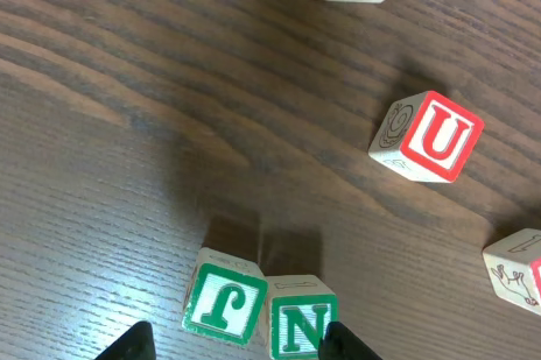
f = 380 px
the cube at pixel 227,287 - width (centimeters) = 3.1
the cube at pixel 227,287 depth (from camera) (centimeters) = 15.7
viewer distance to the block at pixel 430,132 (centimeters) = 16.0
